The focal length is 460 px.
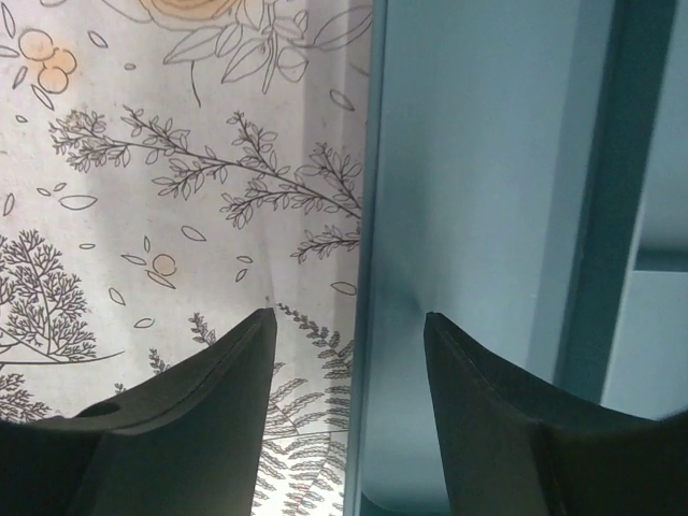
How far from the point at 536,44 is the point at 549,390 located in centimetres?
10.7

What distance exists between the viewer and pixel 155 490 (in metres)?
0.062

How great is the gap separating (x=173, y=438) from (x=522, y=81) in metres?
0.136

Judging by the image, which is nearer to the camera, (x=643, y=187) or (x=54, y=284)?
(x=643, y=187)

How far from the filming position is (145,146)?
0.142m

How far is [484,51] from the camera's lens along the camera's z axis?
0.139 metres

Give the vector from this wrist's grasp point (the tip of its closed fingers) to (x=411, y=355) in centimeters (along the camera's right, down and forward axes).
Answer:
(2.1, 1.4, 1.1)

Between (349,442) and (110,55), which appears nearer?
(110,55)

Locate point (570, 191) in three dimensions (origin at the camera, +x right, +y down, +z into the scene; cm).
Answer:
(7.4, -2.2, 14.8)

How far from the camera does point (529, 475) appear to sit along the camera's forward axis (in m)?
0.059

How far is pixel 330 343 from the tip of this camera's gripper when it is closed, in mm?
15

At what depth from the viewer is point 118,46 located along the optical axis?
0.136 meters

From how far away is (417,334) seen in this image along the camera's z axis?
0.520 ft

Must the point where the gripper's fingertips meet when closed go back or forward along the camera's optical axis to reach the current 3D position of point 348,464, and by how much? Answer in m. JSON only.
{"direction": "forward", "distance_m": 0.020}

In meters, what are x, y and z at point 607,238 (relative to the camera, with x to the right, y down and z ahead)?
(0.080, -0.006, 0.137)

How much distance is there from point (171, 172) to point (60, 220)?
0.038m

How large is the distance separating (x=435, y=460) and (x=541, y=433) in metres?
0.126

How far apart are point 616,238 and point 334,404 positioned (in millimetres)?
106

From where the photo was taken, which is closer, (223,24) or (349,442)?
(223,24)

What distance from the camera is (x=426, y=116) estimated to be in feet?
0.468

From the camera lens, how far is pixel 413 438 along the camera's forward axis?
16.8 cm

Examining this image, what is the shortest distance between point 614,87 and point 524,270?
6.3 centimetres

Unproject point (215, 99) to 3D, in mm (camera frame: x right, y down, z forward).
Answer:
(-38, -48, 140)

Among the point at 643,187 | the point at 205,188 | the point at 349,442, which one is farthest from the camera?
the point at 349,442

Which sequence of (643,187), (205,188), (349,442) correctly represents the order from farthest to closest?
(349,442) → (205,188) → (643,187)

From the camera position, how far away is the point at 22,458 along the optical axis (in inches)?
1.65

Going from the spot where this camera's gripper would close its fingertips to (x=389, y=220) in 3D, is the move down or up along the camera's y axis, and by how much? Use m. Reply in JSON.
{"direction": "up", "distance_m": 0.032}
